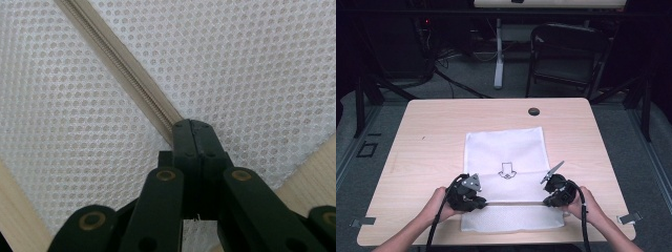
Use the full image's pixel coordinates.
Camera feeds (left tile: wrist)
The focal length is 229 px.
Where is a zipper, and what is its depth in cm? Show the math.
Pixel: (122, 63)
Edge pixels: (111, 73), (133, 55)
Apparent size = √((133 − 111)² + (73 − 55)²) = 28 px
Actual size ≈ 1.5 cm
Distance = focal length × actual size ÷ apparent size = 229 × 1.5 ÷ 28 = 12.3 cm
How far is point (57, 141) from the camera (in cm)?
12.1
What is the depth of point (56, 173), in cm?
12.1
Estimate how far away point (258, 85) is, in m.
0.111
